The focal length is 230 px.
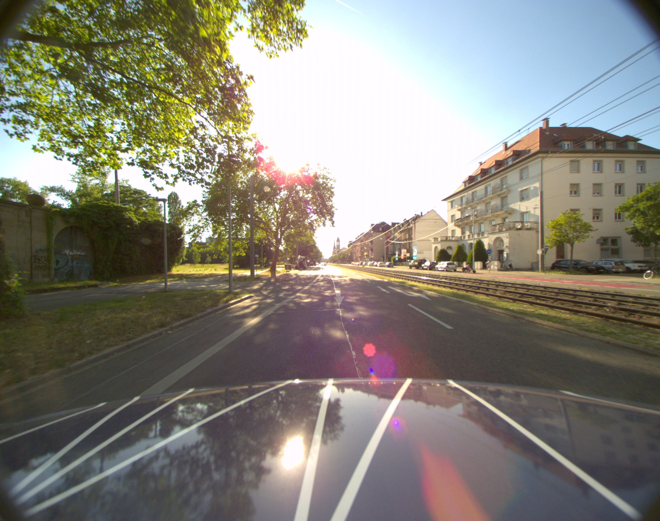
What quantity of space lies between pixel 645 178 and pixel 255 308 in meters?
54.1

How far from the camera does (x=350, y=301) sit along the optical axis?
32.3 ft

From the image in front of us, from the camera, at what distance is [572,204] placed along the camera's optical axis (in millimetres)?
31971

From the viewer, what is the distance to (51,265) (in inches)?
558

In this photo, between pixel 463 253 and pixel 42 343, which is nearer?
pixel 42 343

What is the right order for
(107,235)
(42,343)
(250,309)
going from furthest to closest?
(107,235) → (250,309) → (42,343)

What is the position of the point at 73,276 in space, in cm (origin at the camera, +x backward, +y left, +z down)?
(-1580, 1760, 94)

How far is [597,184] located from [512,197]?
9.53 metres

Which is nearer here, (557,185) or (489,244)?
(557,185)

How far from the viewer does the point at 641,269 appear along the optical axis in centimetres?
2582

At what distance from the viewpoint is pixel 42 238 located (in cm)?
1379

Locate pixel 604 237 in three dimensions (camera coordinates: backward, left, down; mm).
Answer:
(-32466, -38333, -3555)

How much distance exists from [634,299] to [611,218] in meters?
37.4

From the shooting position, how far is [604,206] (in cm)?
3220

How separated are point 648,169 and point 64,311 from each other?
60513 millimetres

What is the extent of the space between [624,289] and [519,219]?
2733cm

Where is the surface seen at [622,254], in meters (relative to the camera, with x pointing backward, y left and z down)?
(-32.36, -40.66, -1.15)

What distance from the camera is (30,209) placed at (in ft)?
42.8

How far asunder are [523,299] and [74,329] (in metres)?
14.5

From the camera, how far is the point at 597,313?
697cm

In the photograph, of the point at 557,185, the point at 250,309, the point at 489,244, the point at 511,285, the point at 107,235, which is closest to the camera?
the point at 250,309

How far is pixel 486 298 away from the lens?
9.71 meters

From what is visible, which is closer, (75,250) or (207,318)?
(207,318)
